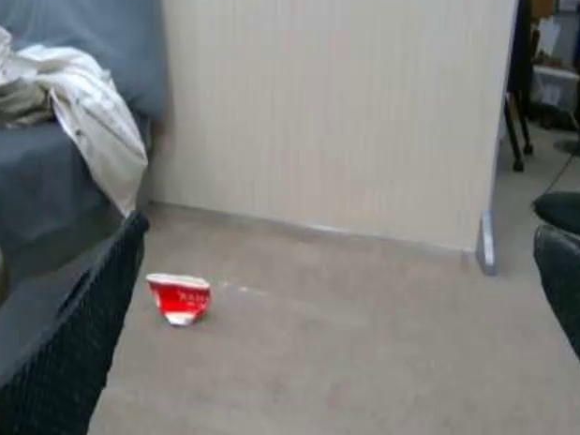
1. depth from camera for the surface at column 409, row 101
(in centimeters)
145.7
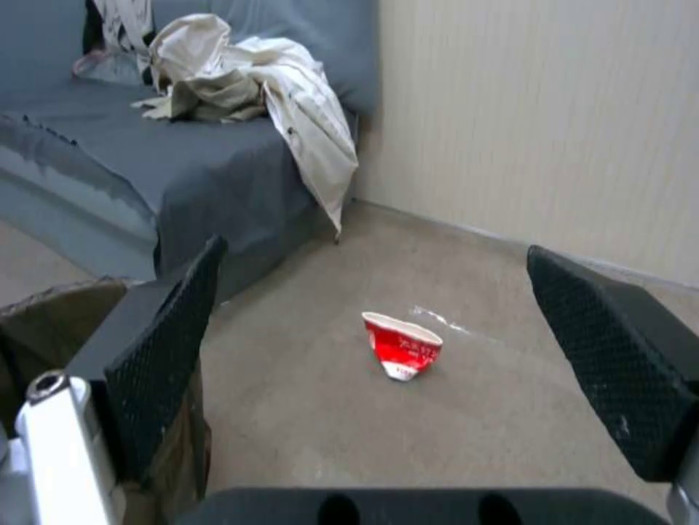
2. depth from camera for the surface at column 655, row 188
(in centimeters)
90.6
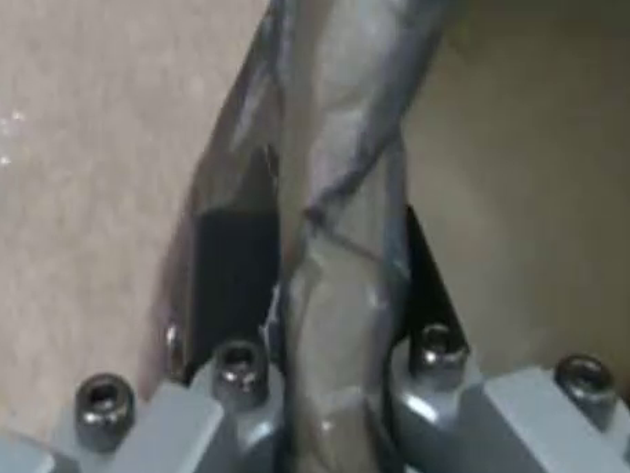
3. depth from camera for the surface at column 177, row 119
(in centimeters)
34.7
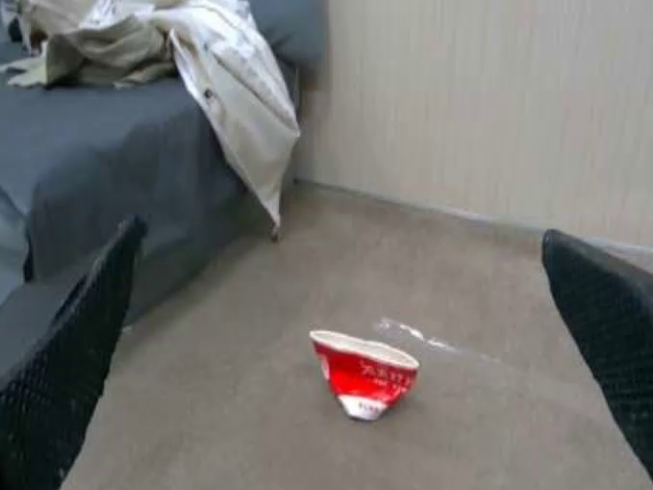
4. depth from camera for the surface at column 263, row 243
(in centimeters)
110.1
